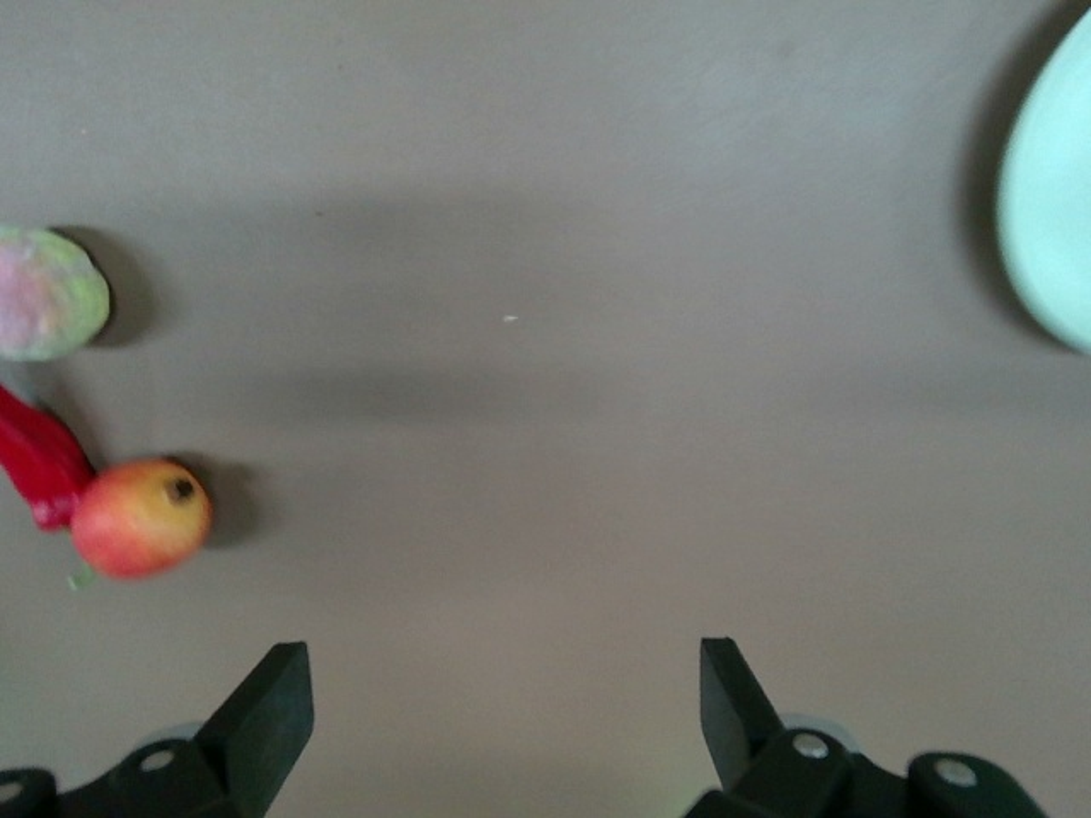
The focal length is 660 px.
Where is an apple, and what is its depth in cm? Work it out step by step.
Position in the image: (142, 518)
Opposite edges: (122, 464), (159, 572)
Span in pixels = √((159 − 122)² + (572 − 464)²) = 114 px
True span ≈ 7.3 cm
Distance from the camera = focal length × true span / span in pixels = 660 × 7.3 / 114 = 42.3 cm
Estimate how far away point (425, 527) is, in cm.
46.9
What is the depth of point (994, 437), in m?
0.42
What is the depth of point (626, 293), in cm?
40.3
